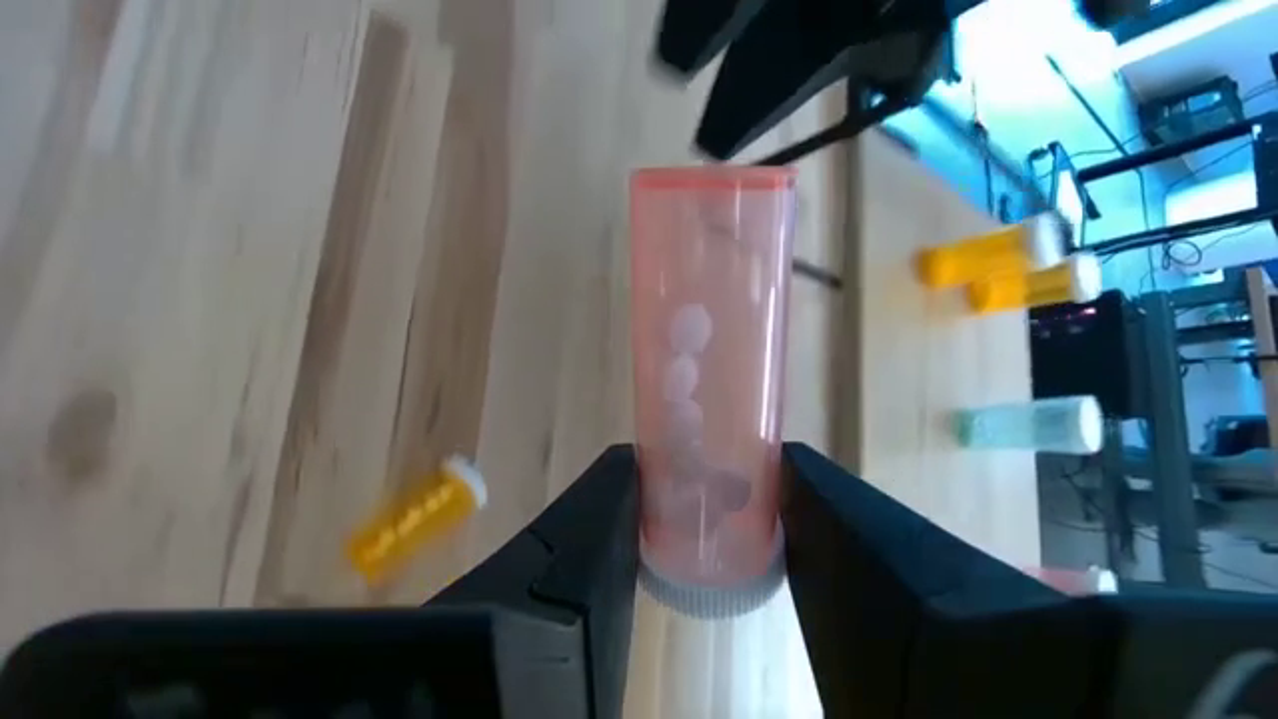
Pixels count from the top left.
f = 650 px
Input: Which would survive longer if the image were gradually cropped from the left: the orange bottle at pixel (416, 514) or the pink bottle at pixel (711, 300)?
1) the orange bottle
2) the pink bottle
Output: 2
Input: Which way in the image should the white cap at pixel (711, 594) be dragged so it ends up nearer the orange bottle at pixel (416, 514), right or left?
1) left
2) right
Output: 1
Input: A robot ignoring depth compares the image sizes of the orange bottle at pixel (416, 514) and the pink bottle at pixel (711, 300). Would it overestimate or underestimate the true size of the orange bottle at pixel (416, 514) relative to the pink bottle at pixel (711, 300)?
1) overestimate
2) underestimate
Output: 2
